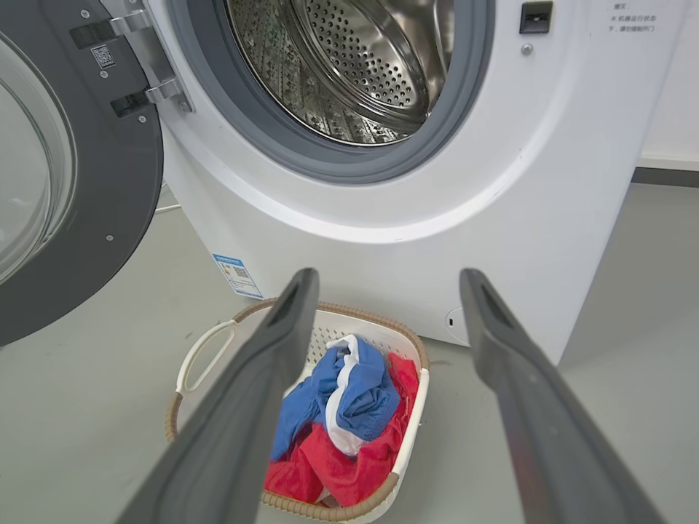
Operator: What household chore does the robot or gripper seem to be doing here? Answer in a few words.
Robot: Doing the laundry
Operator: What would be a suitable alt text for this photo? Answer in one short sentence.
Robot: Two gripper fingers reach toward red and blue clothes in front of an open washing machine.
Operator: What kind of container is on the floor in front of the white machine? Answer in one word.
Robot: Basket
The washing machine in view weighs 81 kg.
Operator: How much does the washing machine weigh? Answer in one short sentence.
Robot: The washing machine weighs 81 kg.
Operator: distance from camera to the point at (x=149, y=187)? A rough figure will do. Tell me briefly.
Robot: 469 millimeters from the camera.
